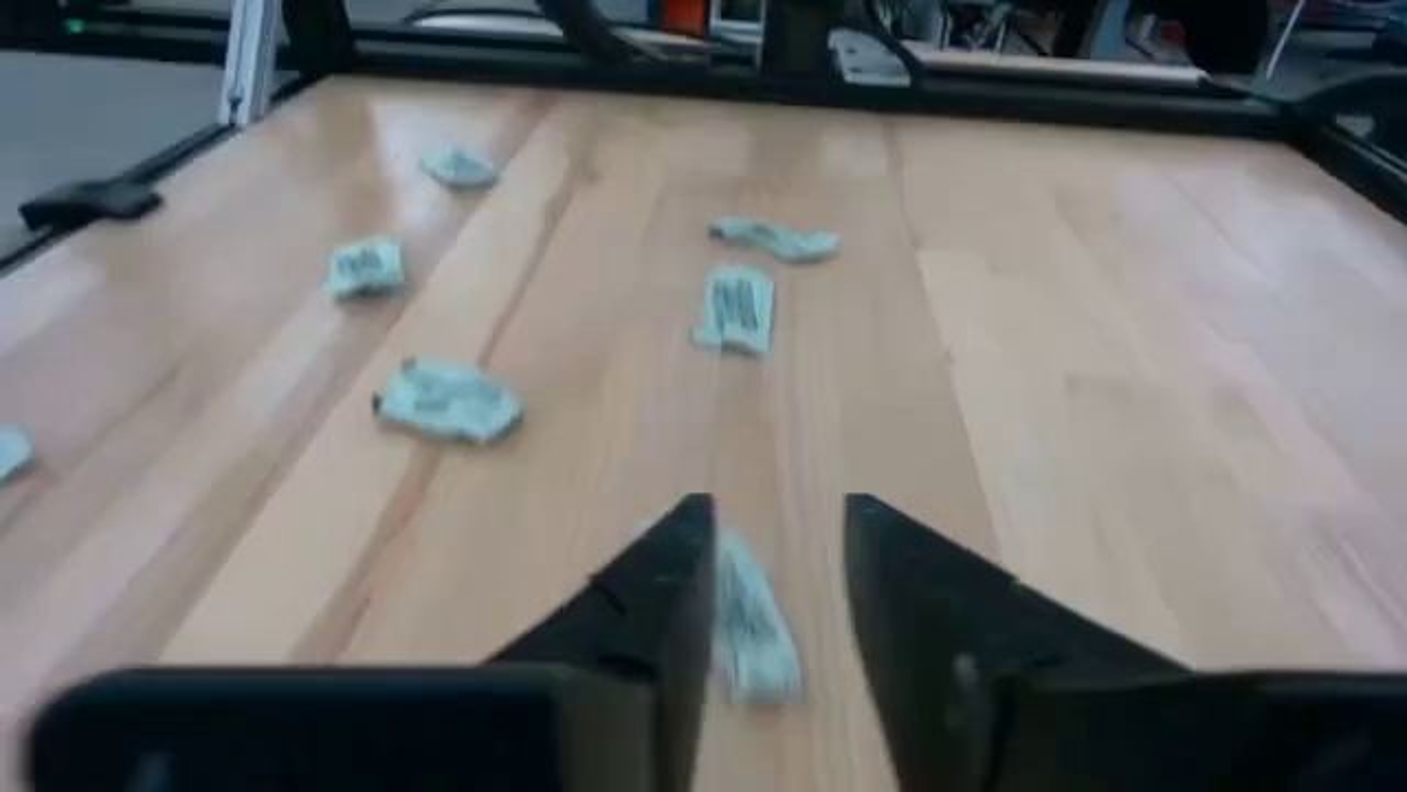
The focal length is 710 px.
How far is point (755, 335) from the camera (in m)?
0.30
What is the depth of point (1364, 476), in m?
0.25
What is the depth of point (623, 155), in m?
0.44
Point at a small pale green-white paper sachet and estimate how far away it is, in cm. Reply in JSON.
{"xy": [442, 397], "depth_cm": 25.7}
